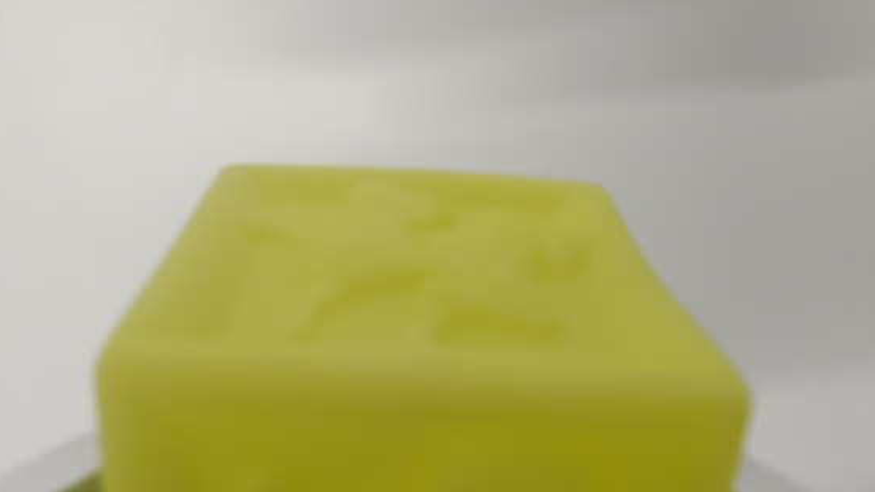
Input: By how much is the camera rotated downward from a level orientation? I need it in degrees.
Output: about 68 degrees
